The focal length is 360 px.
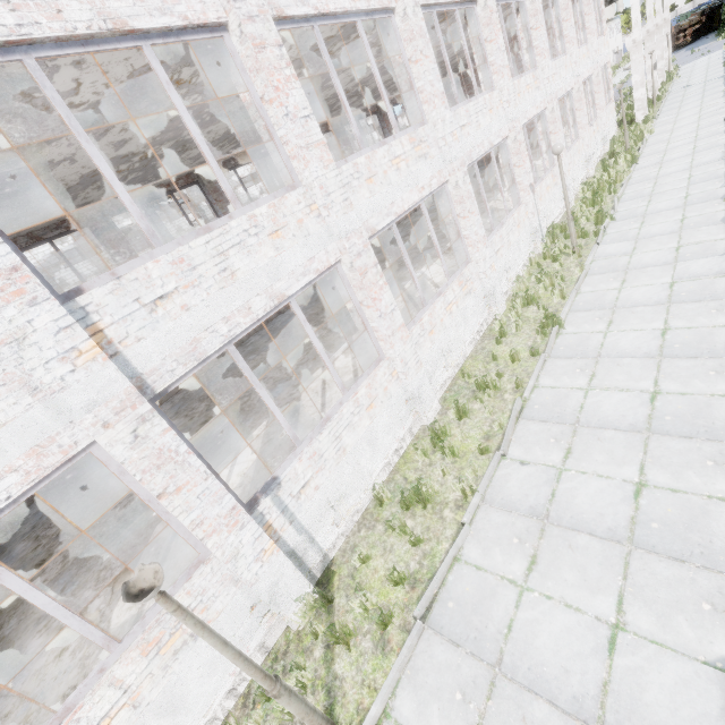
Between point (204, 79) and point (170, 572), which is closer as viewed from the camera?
point (170, 572)

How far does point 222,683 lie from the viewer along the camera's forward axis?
4941 mm

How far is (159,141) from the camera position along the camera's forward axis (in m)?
9.15

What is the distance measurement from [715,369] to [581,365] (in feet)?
6.59

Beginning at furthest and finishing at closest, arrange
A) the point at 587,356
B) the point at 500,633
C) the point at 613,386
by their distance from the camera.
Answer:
the point at 587,356 → the point at 613,386 → the point at 500,633

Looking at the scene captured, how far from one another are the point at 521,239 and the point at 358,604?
1177 centimetres

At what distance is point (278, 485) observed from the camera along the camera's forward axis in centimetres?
555

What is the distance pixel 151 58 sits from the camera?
4391mm

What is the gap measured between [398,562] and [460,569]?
1004mm

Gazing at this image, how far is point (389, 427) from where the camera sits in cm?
741

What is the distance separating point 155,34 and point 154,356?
3.93m

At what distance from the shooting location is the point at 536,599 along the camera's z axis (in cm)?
454

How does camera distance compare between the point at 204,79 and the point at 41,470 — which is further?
the point at 204,79

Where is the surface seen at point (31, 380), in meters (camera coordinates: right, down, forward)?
(-3.25, 0.17, 3.55)

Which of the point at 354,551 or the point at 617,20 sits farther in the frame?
the point at 617,20

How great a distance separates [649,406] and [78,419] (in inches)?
318

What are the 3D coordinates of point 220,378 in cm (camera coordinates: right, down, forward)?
(-522, 60, 1331)

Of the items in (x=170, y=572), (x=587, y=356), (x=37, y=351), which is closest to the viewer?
(x=37, y=351)

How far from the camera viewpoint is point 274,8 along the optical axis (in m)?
5.47

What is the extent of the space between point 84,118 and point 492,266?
9493mm

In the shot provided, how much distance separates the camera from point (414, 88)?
8172 mm

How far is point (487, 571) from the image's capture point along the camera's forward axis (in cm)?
506

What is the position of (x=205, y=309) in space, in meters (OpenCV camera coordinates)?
(-2.06, -0.69, 4.75)
